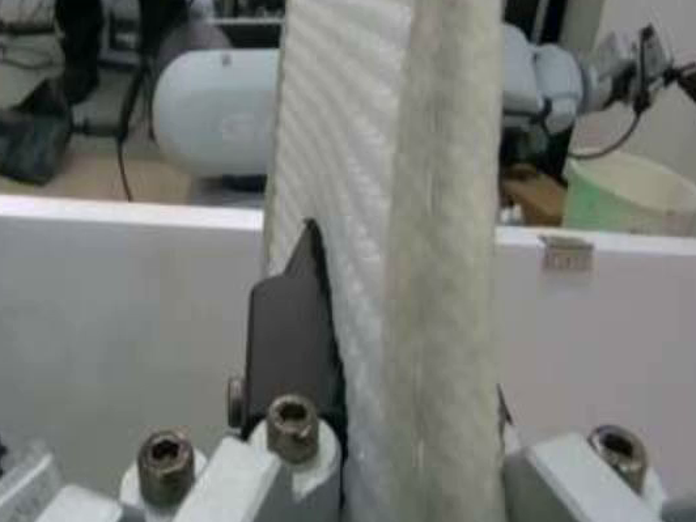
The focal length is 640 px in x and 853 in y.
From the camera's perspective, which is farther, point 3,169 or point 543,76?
point 3,169

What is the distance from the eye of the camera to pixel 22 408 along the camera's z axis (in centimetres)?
46.9

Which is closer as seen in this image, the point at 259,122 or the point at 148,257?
the point at 148,257

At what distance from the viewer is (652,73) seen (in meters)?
1.03

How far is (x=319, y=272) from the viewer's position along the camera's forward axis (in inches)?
4.83

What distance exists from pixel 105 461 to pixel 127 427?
31mm

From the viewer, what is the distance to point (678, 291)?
0.59 metres

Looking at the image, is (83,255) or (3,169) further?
(3,169)

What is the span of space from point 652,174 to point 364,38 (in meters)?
1.32

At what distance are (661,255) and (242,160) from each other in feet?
1.81

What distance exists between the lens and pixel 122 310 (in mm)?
463

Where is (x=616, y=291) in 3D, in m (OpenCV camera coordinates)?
(0.231, 0.020, 0.576)

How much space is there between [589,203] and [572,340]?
70.2 cm

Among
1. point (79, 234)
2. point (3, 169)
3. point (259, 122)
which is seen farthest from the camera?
point (3, 169)

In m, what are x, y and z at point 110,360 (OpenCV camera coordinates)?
(-0.183, 0.057, 0.474)

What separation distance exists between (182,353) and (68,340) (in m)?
0.09

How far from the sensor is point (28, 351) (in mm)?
455

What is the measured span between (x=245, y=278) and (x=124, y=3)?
187.3 centimetres

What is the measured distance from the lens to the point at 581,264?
0.56 m

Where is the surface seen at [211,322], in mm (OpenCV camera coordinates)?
(-107, 36, 485)

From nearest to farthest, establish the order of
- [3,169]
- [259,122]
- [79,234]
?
[79,234] < [259,122] < [3,169]

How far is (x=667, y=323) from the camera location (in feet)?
1.98

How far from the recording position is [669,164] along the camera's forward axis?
161.0 centimetres
